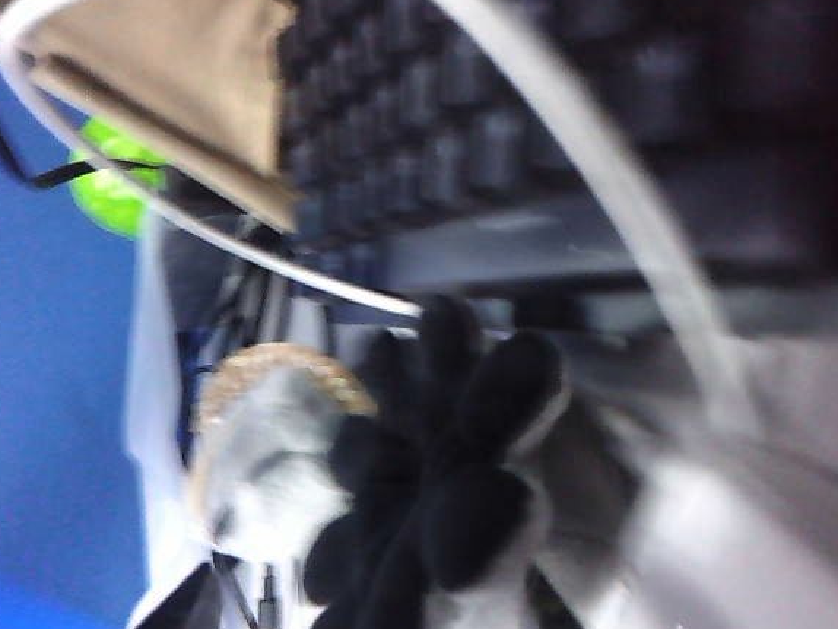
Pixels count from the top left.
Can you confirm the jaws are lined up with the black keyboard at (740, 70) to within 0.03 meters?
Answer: no
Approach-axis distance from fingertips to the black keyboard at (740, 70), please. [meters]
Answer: 0.025 meters from the fingertips.
